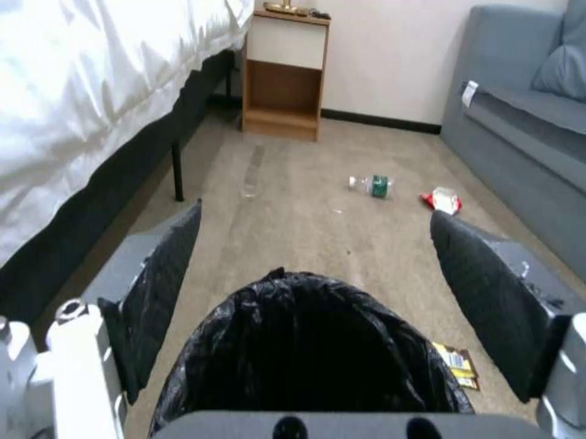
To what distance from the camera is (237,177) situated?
3.840 ft

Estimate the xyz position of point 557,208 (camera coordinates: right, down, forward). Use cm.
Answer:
(89.7, -2.8, 99.2)

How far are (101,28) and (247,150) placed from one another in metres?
1.003

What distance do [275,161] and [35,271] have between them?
1024 mm

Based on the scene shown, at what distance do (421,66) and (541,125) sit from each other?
0.848 m

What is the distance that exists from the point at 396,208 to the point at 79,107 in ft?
3.392

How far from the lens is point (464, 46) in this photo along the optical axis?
1.689 metres

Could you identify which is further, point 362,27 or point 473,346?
point 362,27

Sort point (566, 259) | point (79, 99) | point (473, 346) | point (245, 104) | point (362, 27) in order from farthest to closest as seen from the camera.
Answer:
1. point (362, 27)
2. point (245, 104)
3. point (566, 259)
4. point (473, 346)
5. point (79, 99)

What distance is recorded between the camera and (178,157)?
957 millimetres

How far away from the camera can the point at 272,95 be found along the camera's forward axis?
1.732m

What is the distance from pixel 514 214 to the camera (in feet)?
4.024

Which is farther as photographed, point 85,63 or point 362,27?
point 362,27

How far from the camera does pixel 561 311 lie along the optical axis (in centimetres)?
7.5

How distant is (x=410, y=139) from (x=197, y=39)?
4.608 feet

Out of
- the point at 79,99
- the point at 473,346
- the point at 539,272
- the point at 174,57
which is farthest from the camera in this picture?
the point at 473,346

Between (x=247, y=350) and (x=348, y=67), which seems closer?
(x=247, y=350)

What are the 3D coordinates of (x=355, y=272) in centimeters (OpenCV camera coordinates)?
(18.2, 11.3, 84.3)

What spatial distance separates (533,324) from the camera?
0.262 feet

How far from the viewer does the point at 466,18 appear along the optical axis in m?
1.690

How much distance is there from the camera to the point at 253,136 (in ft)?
4.947

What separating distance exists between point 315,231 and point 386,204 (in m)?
0.355

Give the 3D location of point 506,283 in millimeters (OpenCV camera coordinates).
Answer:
(65, 14, 89)
